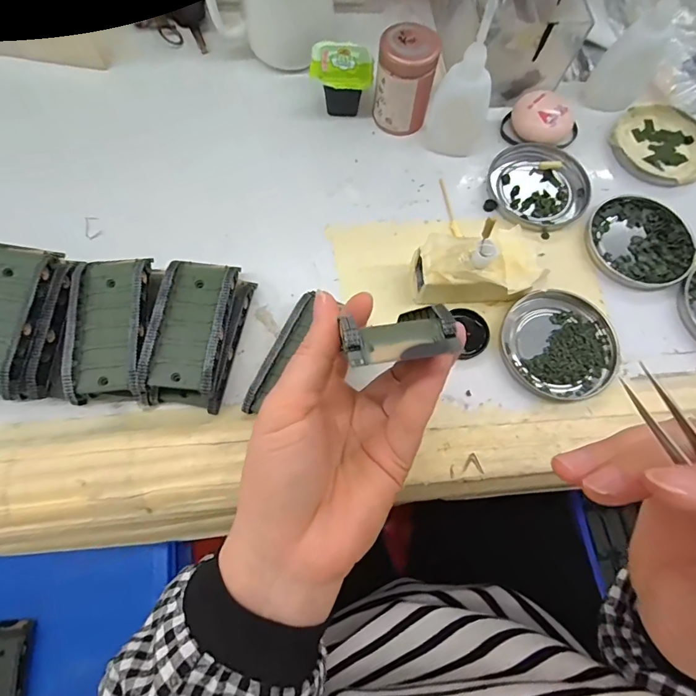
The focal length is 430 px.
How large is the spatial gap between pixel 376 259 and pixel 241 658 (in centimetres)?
25.4

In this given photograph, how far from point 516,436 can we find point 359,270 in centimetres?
15.9

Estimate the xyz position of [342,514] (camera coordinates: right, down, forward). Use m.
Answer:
(-0.003, 0.073, 0.189)

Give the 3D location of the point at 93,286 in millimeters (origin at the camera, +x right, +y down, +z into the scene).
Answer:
(-164, -40, 281)

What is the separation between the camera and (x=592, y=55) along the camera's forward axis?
0.396 m

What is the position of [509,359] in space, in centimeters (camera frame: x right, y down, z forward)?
(11.3, 0.8, 30.4)

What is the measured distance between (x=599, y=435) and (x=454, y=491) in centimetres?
10.6

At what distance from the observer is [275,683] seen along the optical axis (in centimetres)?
18.4

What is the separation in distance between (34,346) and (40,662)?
15.37 inches

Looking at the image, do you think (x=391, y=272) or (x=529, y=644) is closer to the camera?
(x=529, y=644)

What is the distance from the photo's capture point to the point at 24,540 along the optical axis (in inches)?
10.45

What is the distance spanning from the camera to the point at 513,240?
11.77 inches

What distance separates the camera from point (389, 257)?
12.89 inches

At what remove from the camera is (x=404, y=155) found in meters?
0.363

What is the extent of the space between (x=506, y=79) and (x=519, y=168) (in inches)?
3.10

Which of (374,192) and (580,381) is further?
(374,192)

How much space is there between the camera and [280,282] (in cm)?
32.2

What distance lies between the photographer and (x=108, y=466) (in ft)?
0.877

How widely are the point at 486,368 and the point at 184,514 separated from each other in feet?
0.717

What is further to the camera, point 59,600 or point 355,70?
point 59,600

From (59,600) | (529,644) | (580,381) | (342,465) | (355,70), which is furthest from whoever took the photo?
(59,600)

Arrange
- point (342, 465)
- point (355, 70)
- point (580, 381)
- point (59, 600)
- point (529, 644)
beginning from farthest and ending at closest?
point (59, 600)
point (355, 70)
point (580, 381)
point (529, 644)
point (342, 465)

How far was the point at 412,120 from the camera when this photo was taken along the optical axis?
355mm
